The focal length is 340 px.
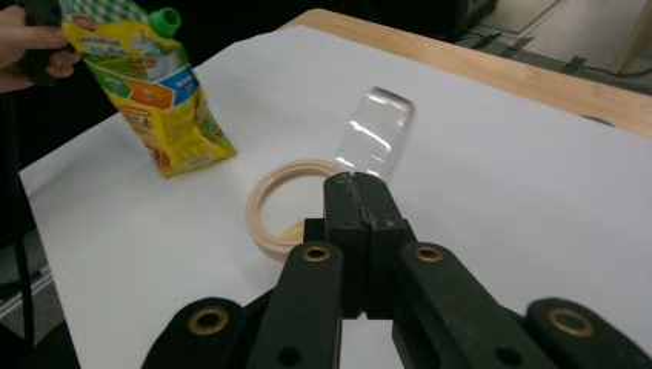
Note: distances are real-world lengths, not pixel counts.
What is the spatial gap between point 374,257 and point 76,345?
13.71 inches

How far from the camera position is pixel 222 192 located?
38.2 centimetres

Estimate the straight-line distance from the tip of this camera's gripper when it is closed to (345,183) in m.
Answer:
0.007

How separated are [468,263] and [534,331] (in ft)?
0.77

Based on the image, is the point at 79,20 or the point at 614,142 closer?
the point at 79,20

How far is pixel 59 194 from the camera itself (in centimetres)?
43.9

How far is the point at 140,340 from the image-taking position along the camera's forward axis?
0.954 ft

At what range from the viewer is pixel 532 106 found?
0.37 meters

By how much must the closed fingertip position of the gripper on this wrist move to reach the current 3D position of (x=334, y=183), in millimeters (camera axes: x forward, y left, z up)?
(0, 6, 7)

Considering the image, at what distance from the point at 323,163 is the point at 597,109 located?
334 mm

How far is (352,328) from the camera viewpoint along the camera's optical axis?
0.853 ft

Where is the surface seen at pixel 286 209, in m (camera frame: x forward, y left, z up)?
(0.348, 0.040, -0.027)

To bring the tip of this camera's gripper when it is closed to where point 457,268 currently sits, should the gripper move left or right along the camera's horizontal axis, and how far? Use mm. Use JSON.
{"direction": "right", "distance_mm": 18}

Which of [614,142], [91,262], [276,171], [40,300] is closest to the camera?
[276,171]

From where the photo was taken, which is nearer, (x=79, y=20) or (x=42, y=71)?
(x=79, y=20)

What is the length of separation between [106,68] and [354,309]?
0.35m

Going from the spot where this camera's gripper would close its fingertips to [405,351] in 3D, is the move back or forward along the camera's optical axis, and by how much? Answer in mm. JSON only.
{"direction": "back", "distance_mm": 40}

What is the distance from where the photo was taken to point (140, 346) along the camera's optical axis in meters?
0.29

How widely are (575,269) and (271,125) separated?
1.161 ft

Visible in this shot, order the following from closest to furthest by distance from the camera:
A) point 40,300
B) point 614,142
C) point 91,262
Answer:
point 614,142, point 91,262, point 40,300

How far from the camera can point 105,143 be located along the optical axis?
489mm

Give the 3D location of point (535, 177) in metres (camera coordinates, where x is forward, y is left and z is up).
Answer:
(0.309, -0.196, 0.006)

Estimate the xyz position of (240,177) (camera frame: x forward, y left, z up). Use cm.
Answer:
(39.2, 9.9, 0.8)

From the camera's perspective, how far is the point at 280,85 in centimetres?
49.8

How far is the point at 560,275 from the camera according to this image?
251 millimetres

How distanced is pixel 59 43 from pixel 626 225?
55.3cm

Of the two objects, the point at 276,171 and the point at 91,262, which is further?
the point at 91,262
